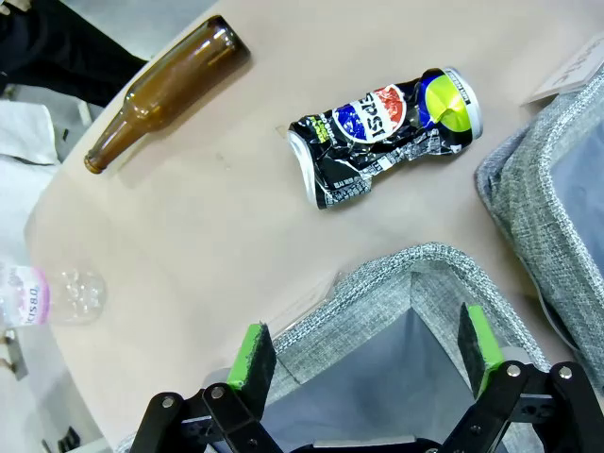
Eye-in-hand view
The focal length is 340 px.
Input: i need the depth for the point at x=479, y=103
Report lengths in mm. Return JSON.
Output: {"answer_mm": 227}
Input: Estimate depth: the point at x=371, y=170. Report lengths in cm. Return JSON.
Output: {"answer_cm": 21.2}
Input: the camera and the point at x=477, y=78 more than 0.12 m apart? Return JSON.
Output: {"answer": true}
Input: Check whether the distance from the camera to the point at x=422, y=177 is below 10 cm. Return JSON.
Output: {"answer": false}
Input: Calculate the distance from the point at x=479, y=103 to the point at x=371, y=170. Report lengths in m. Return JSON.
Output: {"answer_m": 0.112}
